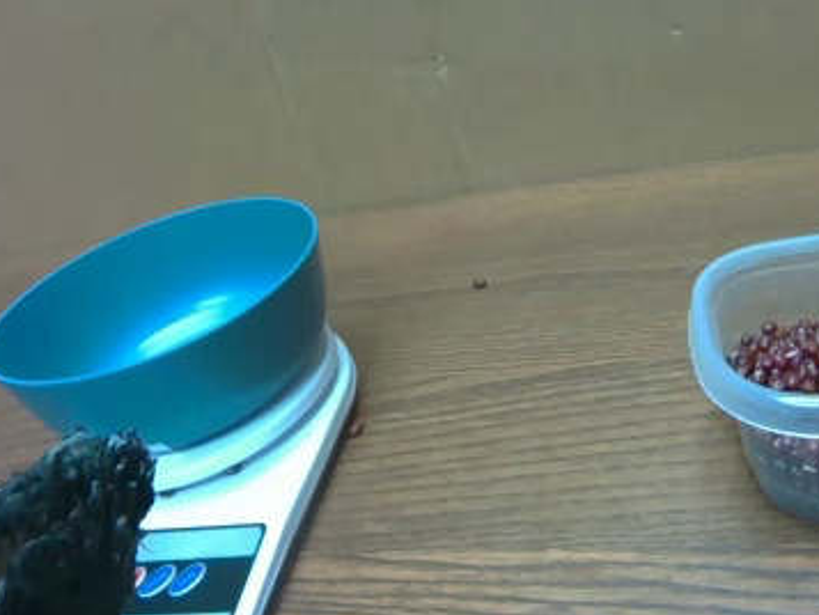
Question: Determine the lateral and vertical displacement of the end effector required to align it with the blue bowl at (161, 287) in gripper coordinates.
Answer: Left 0.216 metres, then down 0.161 metres.

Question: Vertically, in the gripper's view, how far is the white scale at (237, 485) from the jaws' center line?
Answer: Down 0.192 metres.

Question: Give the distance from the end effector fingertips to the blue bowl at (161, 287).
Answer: Approx. 0.414 metres.

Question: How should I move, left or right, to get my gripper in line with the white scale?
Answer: Left.

